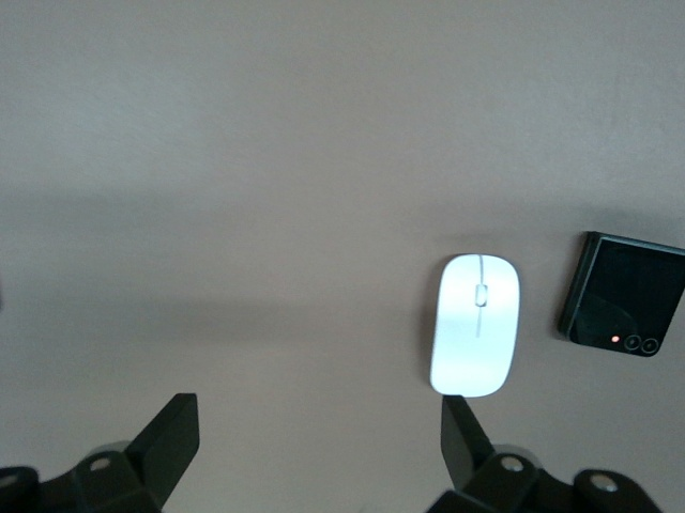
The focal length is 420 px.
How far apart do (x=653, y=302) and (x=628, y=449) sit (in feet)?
0.430

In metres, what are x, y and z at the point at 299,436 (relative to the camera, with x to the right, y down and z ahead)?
(-0.038, 0.145, 0.340)

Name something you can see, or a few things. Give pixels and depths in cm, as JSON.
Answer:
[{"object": "mouse", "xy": [476, 340], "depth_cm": 29.6}]

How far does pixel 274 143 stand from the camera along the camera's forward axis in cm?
29.1

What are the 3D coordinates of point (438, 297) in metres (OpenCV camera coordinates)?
(0.066, 0.026, 0.296)

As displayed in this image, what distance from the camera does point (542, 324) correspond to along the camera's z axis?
318 mm

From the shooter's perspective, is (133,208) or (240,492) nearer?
(133,208)

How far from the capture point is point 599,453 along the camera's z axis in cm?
34.1

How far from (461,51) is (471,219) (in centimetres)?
11.4

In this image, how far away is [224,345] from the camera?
0.324 meters

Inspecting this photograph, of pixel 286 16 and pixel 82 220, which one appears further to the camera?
pixel 82 220

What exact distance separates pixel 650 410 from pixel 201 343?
36.3cm

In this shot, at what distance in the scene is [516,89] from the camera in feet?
0.923

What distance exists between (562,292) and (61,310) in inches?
15.14

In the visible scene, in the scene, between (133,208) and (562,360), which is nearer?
(133,208)

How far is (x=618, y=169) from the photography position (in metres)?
0.292

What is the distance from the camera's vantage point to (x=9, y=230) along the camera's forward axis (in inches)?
12.03

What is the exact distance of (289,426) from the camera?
0.338 m
